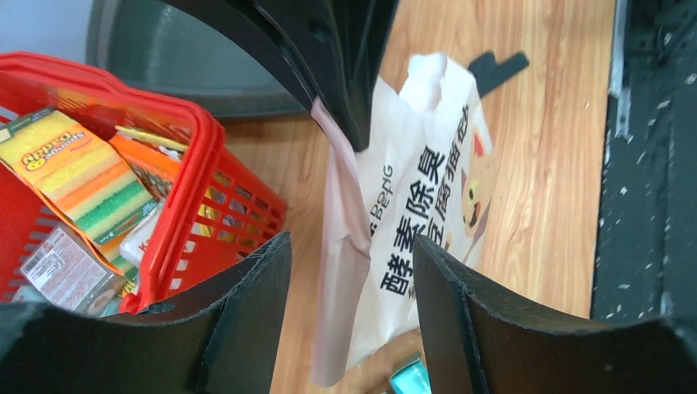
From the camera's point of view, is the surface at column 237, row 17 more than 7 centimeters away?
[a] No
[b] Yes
b
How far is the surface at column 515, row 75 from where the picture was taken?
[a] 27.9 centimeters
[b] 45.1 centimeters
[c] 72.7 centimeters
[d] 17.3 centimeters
b
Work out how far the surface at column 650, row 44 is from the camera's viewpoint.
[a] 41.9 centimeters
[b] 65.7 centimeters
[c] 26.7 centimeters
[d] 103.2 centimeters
a
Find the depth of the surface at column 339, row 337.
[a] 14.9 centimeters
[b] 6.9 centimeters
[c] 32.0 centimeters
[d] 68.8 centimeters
a
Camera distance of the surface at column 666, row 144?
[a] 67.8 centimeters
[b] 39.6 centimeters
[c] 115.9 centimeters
b
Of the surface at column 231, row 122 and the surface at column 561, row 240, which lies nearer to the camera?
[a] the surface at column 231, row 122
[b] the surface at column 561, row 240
b
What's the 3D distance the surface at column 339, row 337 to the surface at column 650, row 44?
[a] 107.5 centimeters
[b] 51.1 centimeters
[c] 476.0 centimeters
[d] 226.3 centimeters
b
